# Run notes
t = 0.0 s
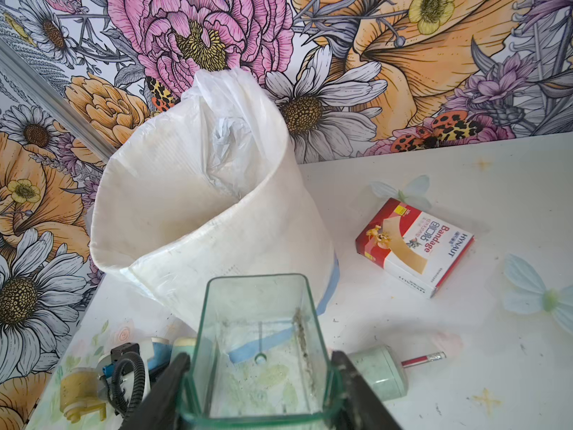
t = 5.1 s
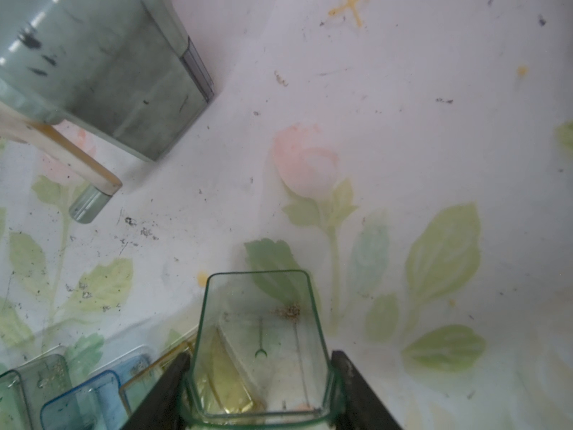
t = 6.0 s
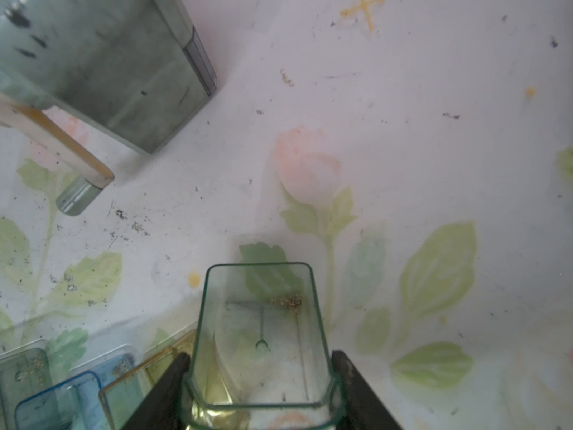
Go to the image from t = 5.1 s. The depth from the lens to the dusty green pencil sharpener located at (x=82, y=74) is 0.08 m.
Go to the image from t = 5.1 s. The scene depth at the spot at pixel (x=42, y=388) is 0.13 m.
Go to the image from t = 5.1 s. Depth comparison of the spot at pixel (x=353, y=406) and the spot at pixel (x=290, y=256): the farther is the spot at pixel (x=290, y=256).
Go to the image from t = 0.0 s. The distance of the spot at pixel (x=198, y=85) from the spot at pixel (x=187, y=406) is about 0.36 m.
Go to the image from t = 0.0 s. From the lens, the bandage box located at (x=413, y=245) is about 0.41 m away.
